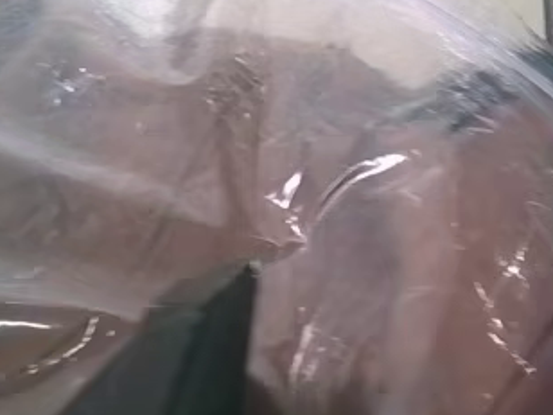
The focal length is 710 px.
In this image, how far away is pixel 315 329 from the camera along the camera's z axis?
112 millimetres

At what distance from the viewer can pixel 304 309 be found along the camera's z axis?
0.377 ft

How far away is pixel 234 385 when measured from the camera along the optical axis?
89mm

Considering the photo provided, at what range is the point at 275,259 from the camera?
0.408ft

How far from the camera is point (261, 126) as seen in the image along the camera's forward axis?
13.9 centimetres

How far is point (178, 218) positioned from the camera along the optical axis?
13.6 centimetres
